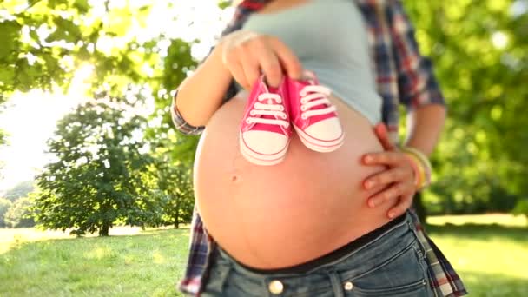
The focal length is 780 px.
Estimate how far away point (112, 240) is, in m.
1.278
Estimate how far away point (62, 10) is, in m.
1.362
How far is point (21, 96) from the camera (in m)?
1.282
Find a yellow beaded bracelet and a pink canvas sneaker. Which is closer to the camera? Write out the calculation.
Yellow beaded bracelet: at (419, 166), depth ≈ 108.7 cm
Pink canvas sneaker: at (266, 125), depth ≈ 86.2 cm
Depths: 86.2 < 108.7
Closer to the camera: pink canvas sneaker
